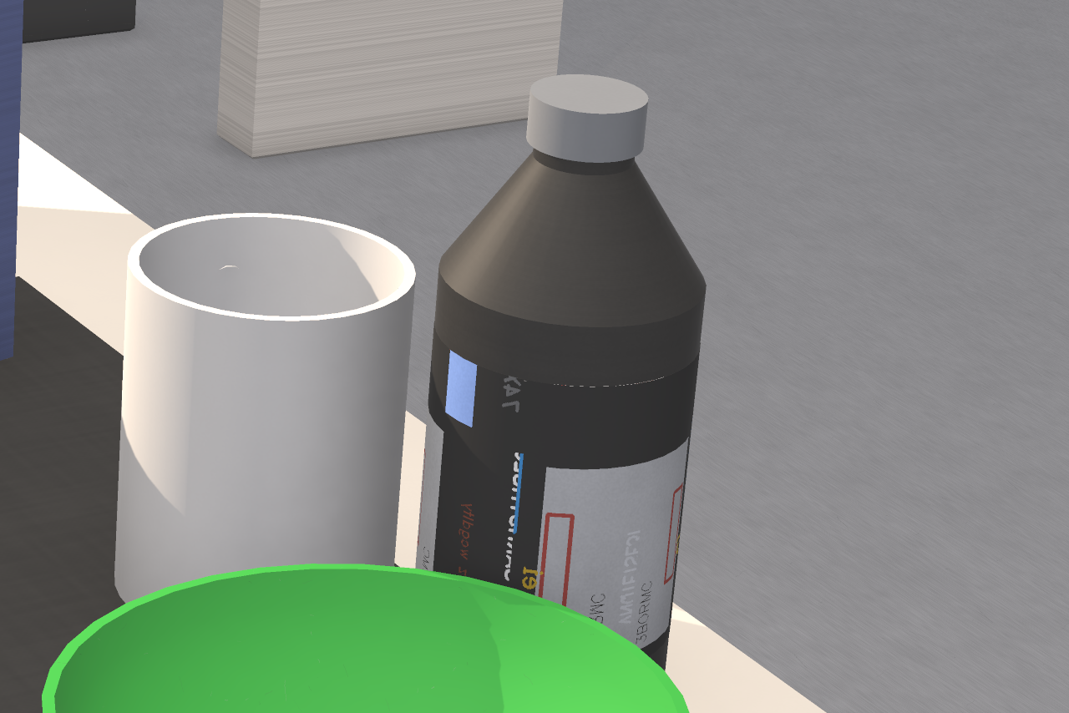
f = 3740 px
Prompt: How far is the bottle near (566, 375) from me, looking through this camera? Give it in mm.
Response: 939

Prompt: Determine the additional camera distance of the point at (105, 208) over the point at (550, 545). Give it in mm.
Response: 343

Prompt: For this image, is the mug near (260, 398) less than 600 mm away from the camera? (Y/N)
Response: N.

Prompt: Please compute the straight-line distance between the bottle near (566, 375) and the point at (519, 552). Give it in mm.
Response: 51

